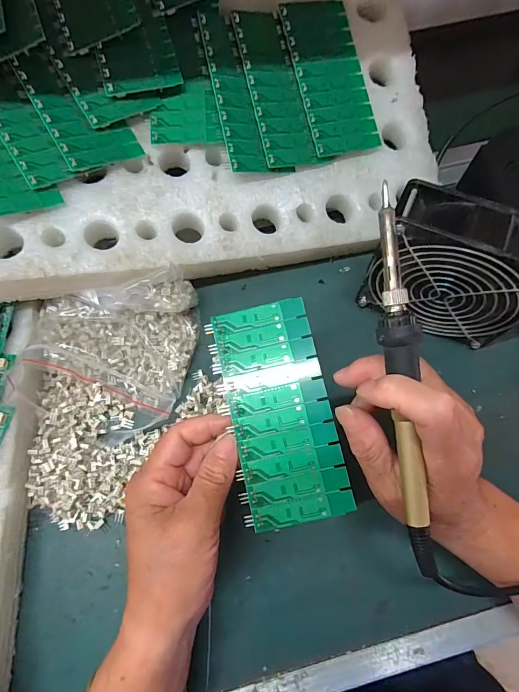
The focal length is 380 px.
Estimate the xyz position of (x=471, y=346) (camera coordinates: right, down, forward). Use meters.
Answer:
(0.189, 0.000, 0.343)

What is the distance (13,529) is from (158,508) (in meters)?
0.144

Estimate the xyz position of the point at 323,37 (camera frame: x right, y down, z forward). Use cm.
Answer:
(5.8, -27.7, 35.2)

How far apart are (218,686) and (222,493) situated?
0.153 meters

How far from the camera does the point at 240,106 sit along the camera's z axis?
33.1 cm

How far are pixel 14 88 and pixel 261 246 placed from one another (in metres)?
0.231

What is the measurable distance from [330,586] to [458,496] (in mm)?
136

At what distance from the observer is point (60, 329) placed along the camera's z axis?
13.17 inches

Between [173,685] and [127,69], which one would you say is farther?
[127,69]

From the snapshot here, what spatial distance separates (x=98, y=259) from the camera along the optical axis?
11.93 inches

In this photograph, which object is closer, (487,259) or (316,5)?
(487,259)

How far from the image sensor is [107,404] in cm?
32.4

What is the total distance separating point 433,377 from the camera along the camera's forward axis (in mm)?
213

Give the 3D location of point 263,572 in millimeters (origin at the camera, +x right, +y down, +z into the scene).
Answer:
(3, 171, 286)

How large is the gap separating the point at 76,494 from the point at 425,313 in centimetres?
31.8

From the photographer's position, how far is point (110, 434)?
0.321 meters

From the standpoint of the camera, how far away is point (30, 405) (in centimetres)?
31.2

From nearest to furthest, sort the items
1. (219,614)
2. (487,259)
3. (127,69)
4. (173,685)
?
(173,685), (487,259), (219,614), (127,69)

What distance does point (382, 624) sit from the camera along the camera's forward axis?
0.273 m

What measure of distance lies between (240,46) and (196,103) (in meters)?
0.062

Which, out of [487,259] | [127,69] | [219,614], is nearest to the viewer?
[487,259]

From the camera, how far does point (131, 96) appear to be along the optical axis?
0.325 m

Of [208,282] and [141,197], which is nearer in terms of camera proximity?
[141,197]
